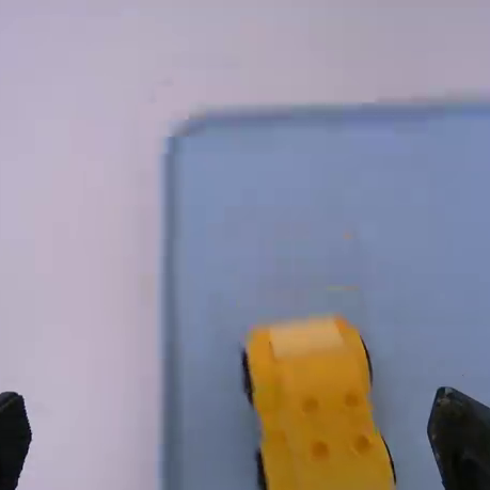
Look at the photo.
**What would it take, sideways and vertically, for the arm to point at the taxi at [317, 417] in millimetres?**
right: 36, down: 55

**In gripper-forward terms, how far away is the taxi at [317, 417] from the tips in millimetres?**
51

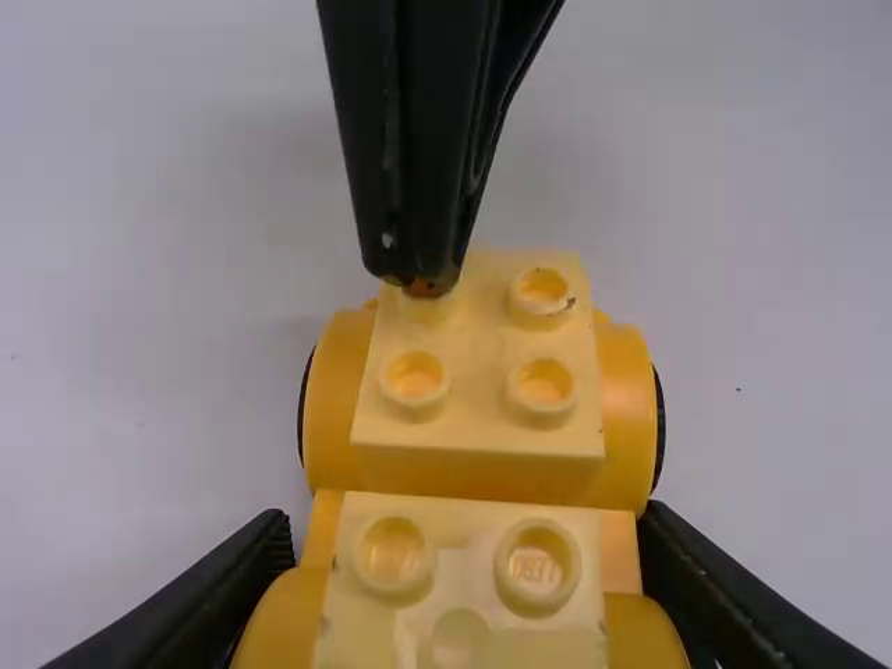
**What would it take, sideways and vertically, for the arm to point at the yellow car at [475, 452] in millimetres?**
right: 2, up: 29

